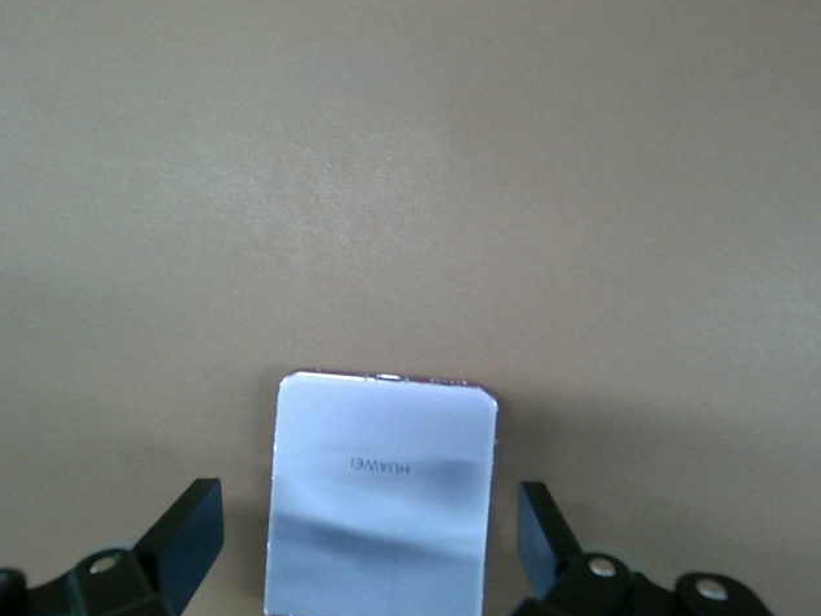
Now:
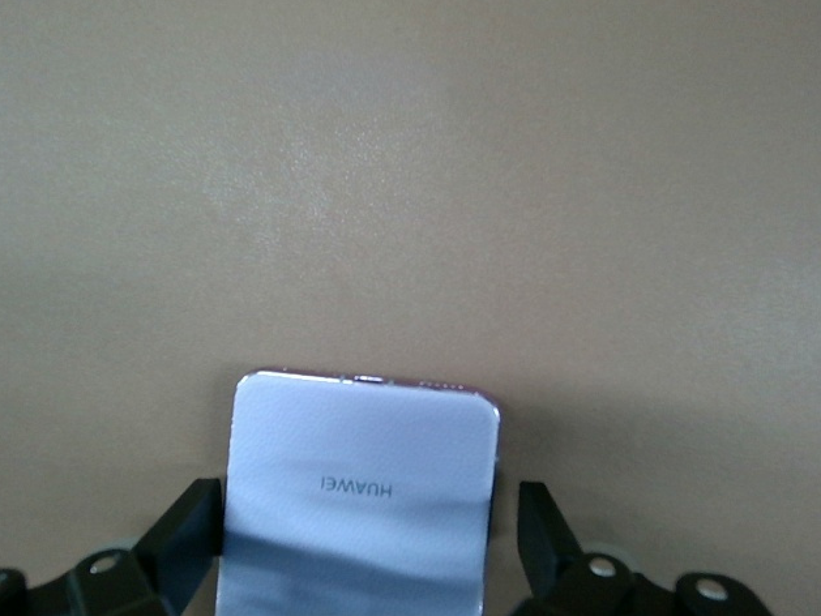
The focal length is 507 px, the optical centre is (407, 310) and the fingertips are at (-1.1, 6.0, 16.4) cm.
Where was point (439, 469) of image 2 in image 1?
[447, 451]
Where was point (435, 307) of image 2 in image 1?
[442, 315]
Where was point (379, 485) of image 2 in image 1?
[398, 464]
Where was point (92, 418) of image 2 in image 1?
[157, 413]
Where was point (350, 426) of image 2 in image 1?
[374, 415]
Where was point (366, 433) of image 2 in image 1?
[387, 422]
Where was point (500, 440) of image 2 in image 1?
[499, 426]
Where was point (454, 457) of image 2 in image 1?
[460, 440]
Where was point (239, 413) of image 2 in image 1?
[282, 406]
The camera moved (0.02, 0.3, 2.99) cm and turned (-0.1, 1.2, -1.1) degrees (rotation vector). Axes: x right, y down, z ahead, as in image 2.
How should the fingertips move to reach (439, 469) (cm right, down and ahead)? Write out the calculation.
Same point in image 1: (447, 451)
Lens distortion: small
Corrected for the turn = (447, 451) rotated by (0.1, -1.2, 1.1) degrees = (434, 450)
Disparity in y = 450 − 469 = -19 px
Pixels from centre = 450 − 310 = 140 px
Depth = (focal length × move down − pixels from centre × move ahead) / disparity = (507 × 0.3 − 140 × 2.99) / (-19) = (152.1 − 418.6) / (-19) = -266.5 / (-19) = 14.0 cm
Right of the camera = (x − centre x) × depth / focal length = (439 − 407) × 14.0 / 507 = 0.9 cm
Down from the camera = (y − centre y) × depth / focal length = (469 − 310) × 14.0 / 507 = 4.4 cm
Offset = (right, down, depth) − fingertips = (0.9, 4.4, 14.0) − (-1.1, 6.0, 16.4) = (2.0, -1.6, -2.4) cm
Is that point where the fingertips would close? maybe
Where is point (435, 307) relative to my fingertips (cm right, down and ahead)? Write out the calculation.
Same point in image 1: (442, 315)
Lens distortion: small
Corrected for the turn = (442, 315) rotated by (0.1, -1.2, 1.1) degrees = (431, 315)
Disparity in y = 315 − 307 = 8 px, too small to triangulate
Depth ≈ 15.9 cm
Right of the camera = (x − centre x) × depth / focal length = (435 − 407) × 15.9 / 507 = 0.9 cm
Down from the camera = (y − centre y) × depth / focal length = (307 − 310) × 15.9 / 507 = -0.1 cm
Offset = (right, down, depth) − fingertips = (0.9, -0.1, 15.9) − (-1.1, 6.0, 16.4) = (2.0, -6.1, -0.5) cm
Is that point where the fingertips would close? no
